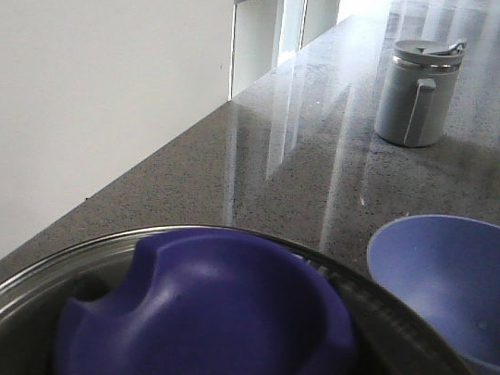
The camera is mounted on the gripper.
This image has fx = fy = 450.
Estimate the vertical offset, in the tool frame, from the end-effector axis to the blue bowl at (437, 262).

Down by 129 millimeters.

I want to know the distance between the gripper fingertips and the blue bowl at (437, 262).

336 millimeters.

